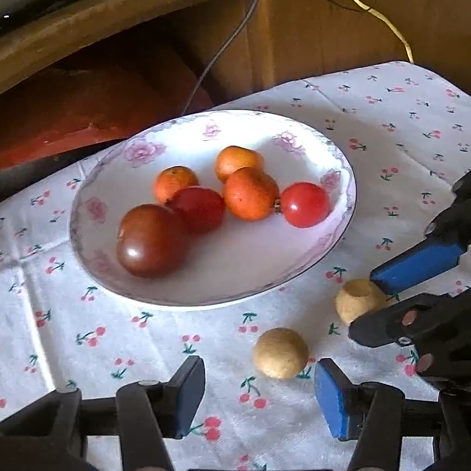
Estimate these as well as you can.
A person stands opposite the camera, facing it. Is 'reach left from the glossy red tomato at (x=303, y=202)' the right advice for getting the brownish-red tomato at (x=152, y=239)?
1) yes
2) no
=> 2
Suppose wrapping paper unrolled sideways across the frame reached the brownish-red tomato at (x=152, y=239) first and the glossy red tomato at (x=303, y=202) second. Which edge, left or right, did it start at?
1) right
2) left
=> 2
